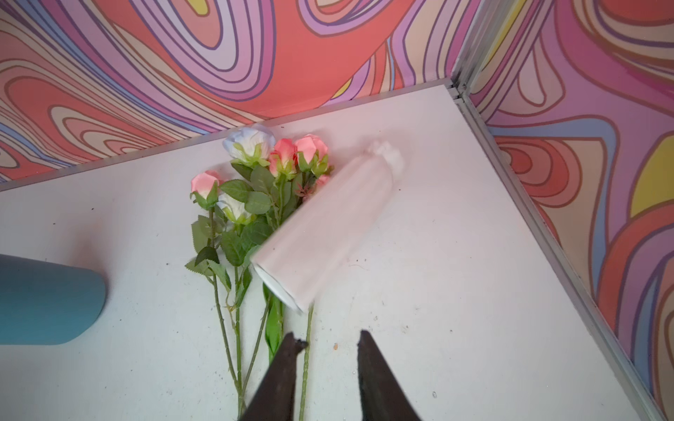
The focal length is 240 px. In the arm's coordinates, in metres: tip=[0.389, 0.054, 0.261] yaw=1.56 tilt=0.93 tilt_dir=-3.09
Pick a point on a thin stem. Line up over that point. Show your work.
Thin stem: at (268, 307)
Where the gripper would land: (340, 339)
Error right in the image ≈ -0.098 m
Error up in the image ≈ 0.036 m
Image right, in the arm's axes = (cos(yaw), sin(yaw)) = (cos(1.56), sin(1.56)) = (0.011, 1.000)
Image up, in the arm's axes = (-sin(yaw), cos(yaw)) = (-1.000, 0.011)
Move = error right × image right + error up × image up = -0.098 × (0.011, 1.000) + 0.036 × (-1.000, 0.011) = (-0.037, -0.098) m
Target = tip + move = (0.389, 0.054) + (-0.037, -0.098) = (0.352, -0.044) m
Length of the move = √((-0.037)² + (-0.098)²) = 0.105 m
Lined up already (within 0.02 m)? 0.105 ≥ 0.02, so no
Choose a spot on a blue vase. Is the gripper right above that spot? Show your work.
Blue vase: at (52, 297)
Where the gripper would land: (340, 339)
Error right in the image ≈ -0.363 m
Error up in the image ≈ 0.041 m
Image right, in the arm's axes = (cos(yaw), sin(yaw)) = (cos(1.56), sin(1.56)) = (0.011, 1.000)
Image up, in the arm's axes = (-sin(yaw), cos(yaw)) = (-1.000, 0.011)
Move = error right × image right + error up × image up = -0.363 × (0.011, 1.000) + 0.041 × (-1.000, 0.011) = (-0.045, -0.363) m
Target = tip + move = (0.389, 0.054) + (-0.045, -0.363) = (0.344, -0.309) m
Length of the move = √((-0.045)² + (-0.363)²) = 0.366 m
Lined up (within 0.02 m)? 0.366 ≥ 0.02, so no
